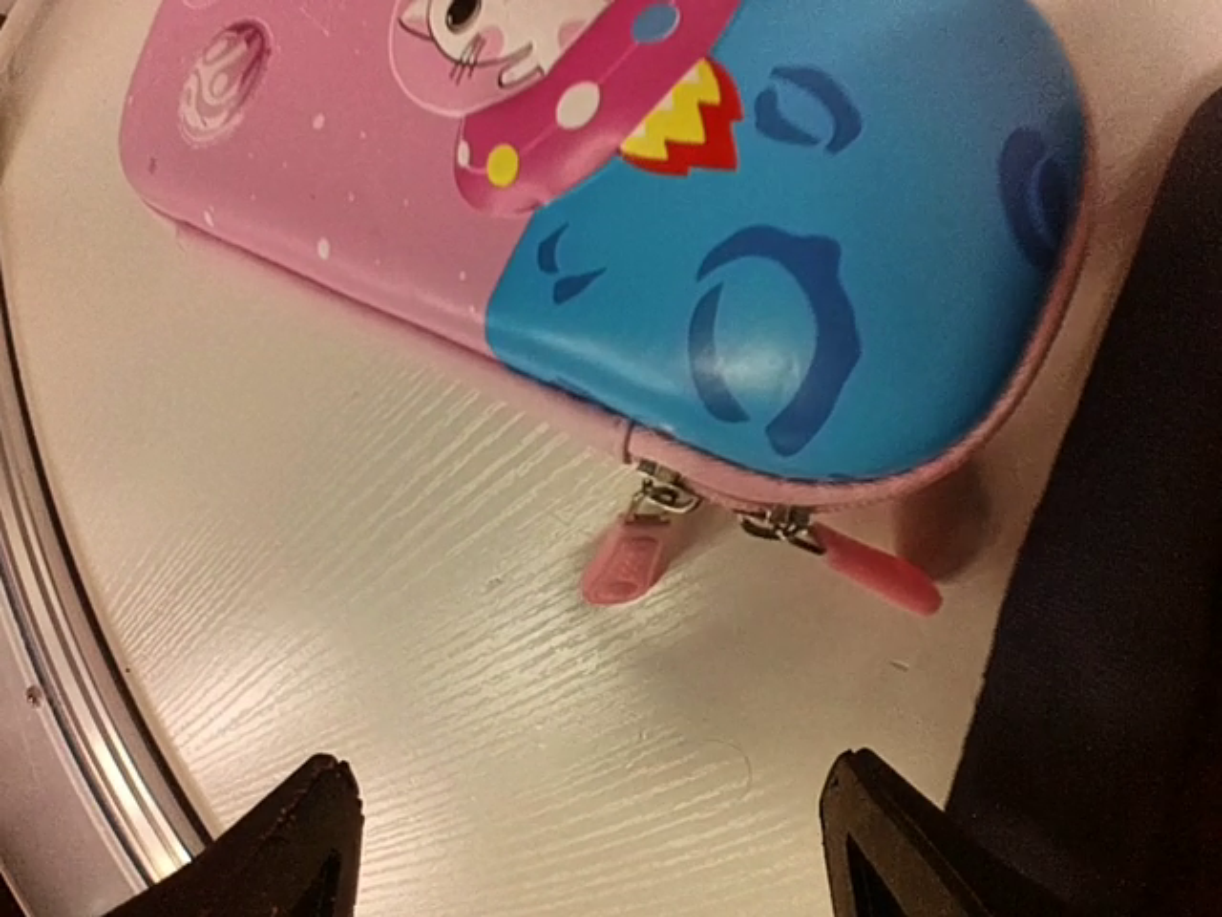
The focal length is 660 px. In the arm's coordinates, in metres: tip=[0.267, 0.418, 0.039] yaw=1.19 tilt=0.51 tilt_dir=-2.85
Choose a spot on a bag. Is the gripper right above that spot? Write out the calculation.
Bag: at (766, 237)
Going straight down, the gripper lands at: (672, 688)
Offset right in the picture ≈ 0.021 m
Offset up in the picture ≈ 0.079 m
Picture right, in the arm's axes = (cos(yaw), sin(yaw)) = (cos(1.19), sin(1.19)) = (0.372, 0.928)
Picture up, in the arm's axes = (-sin(yaw), cos(yaw)) = (-0.928, 0.372)
Move = offset right * picture right + offset up * picture up = 0.021 * (0.372, 0.928) + 0.079 * (-0.928, 0.372) = (-0.066, 0.049) m
Goal = tip + move = (0.267, 0.418) + (-0.066, 0.049) = (0.201, 0.467) m
Distance to move = sqrt((-0.066)^2 + 0.049^2) = 0.082 m
Lined up (within 0.02 m)? 0.082 >= 0.02, so no
